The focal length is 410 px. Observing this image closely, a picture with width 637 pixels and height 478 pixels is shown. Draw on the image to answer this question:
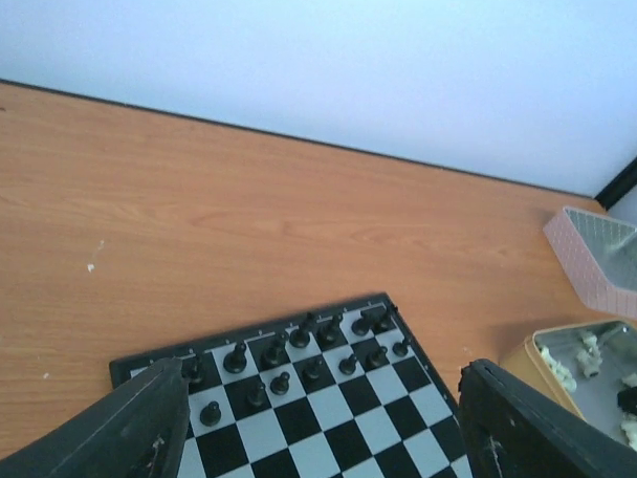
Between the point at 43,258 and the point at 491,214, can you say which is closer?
the point at 43,258

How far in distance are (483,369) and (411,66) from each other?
0.616 meters

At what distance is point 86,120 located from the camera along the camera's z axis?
0.526 meters

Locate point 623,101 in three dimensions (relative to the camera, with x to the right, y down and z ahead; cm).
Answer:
(54.1, -24.4, 71.5)

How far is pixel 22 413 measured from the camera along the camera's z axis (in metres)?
0.289

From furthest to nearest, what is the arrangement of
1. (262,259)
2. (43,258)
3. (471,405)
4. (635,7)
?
(635,7)
(262,259)
(43,258)
(471,405)

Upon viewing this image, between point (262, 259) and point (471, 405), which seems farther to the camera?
point (262, 259)

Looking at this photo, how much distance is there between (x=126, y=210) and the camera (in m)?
0.445

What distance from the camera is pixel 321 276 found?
467mm

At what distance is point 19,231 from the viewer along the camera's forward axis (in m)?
0.387

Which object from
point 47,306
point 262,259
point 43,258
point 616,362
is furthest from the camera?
point 616,362

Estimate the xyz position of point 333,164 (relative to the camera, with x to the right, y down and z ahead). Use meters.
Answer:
(0.023, -0.115, 0.631)

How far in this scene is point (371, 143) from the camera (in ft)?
2.337

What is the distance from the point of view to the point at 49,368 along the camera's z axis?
0.314 m

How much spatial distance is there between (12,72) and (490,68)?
69.5 cm

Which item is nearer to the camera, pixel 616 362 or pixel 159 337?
pixel 159 337

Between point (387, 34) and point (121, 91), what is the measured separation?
15.44 inches

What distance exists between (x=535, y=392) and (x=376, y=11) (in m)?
0.588

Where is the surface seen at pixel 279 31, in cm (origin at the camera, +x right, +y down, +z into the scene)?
(-5.4, -28.3, 55.7)

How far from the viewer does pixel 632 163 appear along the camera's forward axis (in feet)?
2.705

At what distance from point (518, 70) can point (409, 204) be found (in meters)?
0.283

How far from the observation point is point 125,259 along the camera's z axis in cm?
40.2

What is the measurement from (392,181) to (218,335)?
395 mm
